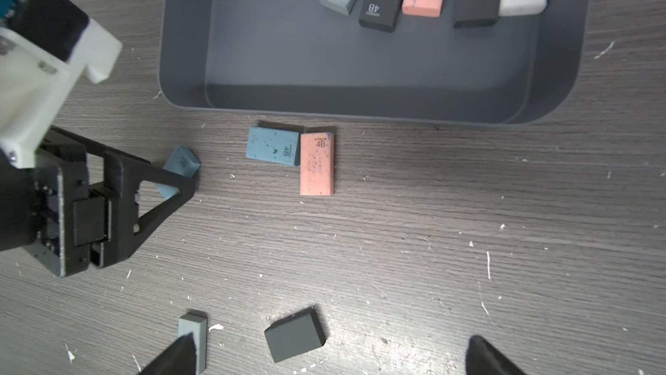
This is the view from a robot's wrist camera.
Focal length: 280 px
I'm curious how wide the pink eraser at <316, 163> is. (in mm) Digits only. 26
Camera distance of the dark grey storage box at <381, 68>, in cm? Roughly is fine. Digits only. 20
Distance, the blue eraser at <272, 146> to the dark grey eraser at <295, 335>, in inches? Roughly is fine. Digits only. 5
